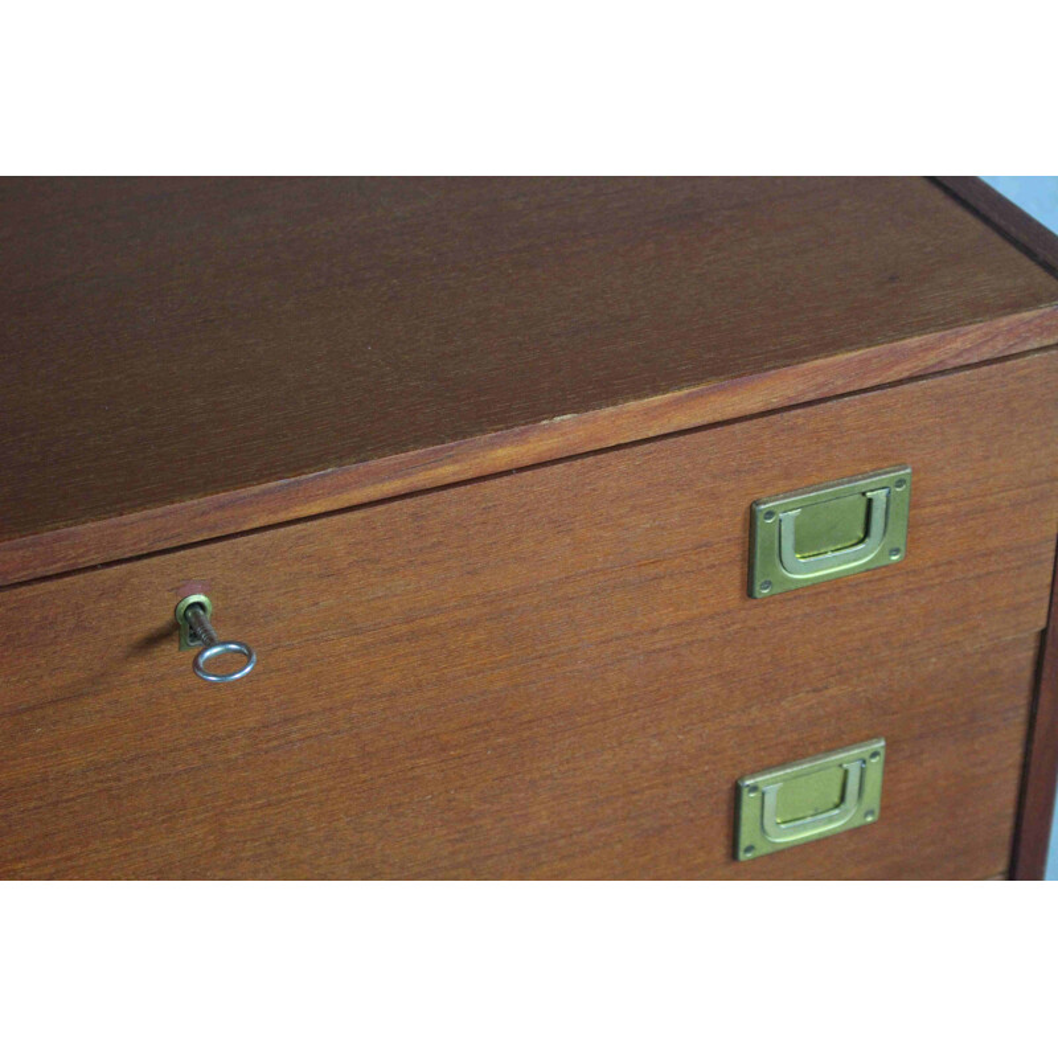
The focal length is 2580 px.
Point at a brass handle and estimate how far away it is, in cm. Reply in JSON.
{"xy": [839, 554], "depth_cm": 132.2}
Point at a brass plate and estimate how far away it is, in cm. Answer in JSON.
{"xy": [828, 530], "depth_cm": 131.6}
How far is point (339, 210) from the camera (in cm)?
142.0
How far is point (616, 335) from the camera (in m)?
1.279
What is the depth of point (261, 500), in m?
1.193
